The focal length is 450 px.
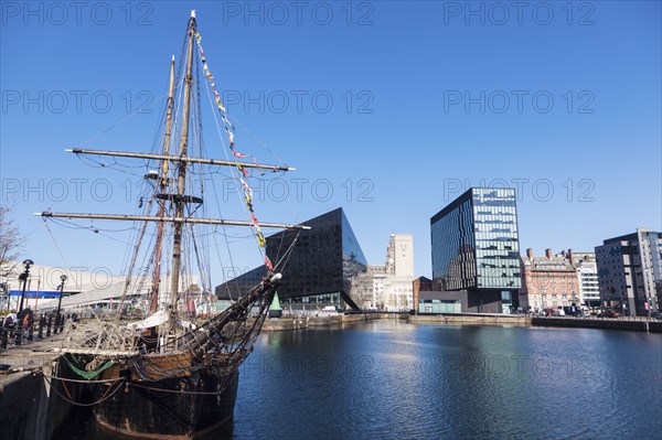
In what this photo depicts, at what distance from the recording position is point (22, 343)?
86.4 feet

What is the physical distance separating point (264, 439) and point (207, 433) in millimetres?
2731

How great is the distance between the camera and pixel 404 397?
31125 mm

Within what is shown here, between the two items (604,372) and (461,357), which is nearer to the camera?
(604,372)

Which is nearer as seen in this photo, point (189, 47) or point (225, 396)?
point (225, 396)

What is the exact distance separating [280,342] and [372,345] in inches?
582

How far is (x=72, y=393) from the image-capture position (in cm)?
2195

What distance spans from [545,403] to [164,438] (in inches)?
927

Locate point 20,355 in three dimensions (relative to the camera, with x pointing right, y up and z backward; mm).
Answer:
(-14174, -6193, -20500)

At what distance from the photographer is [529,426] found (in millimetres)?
24422

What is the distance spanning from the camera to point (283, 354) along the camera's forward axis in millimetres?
54969

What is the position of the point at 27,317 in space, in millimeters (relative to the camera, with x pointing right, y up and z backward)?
(-20691, -6609, -30578)

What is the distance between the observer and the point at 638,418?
2586cm

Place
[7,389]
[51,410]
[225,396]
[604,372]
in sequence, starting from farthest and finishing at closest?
[604,372] → [225,396] → [51,410] → [7,389]

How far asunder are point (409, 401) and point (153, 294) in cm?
1975

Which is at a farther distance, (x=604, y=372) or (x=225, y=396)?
(x=604, y=372)

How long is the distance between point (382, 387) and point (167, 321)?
1856 centimetres

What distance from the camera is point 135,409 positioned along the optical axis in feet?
66.9

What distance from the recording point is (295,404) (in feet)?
95.8

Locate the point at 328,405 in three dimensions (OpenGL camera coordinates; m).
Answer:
(-0.18, -11.95, -28.97)

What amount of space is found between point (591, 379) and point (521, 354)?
16877mm

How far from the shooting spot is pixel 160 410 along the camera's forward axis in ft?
65.9

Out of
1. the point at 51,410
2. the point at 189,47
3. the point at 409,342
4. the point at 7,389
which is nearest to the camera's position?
the point at 7,389
